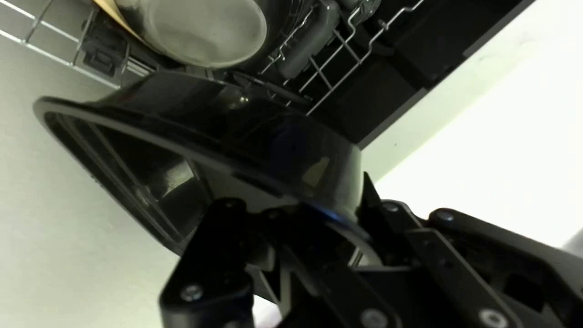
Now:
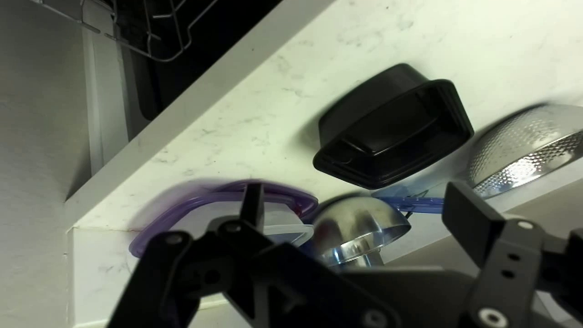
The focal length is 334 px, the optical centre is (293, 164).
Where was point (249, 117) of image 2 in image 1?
hidden
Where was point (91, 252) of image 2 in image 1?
out of view
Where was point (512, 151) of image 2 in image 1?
out of view
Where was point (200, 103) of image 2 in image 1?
hidden
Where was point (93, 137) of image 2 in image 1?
hidden
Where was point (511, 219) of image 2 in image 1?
on the gripper
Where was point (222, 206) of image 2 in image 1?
hidden
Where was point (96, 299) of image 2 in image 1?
out of view
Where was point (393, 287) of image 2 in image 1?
on the gripper
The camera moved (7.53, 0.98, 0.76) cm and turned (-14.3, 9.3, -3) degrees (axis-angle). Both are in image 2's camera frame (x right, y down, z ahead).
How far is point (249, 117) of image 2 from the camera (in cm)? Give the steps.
Match in image 1: hidden, so can't triangulate
Depth by eye ≈ 31.4 cm
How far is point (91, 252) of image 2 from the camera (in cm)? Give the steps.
Match in image 1: out of view, so can't triangulate
Depth by eye ≈ 37.5 cm
